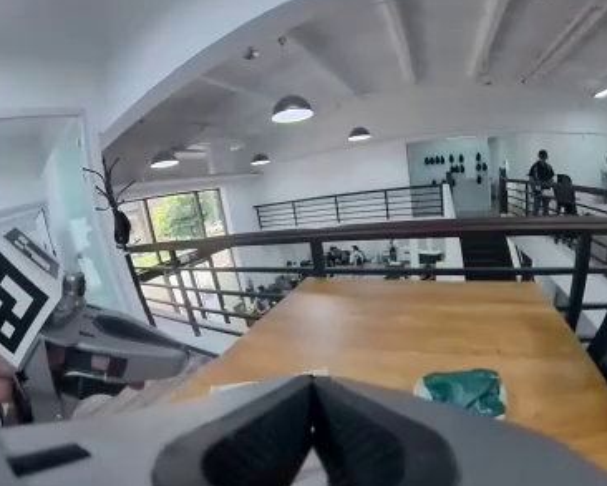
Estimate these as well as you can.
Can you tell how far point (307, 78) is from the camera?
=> About 14.0 feet.
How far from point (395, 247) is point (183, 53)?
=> About 16.9 feet, straight-line.
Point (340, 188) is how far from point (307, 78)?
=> My estimate is 8.5 feet.
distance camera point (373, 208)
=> Estimated at 19.0 feet.
